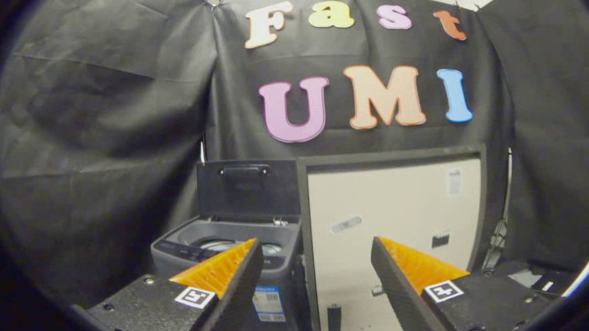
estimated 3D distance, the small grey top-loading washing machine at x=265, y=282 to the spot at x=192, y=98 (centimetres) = 80
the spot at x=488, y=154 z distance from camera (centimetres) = 71
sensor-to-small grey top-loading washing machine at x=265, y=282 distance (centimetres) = 37
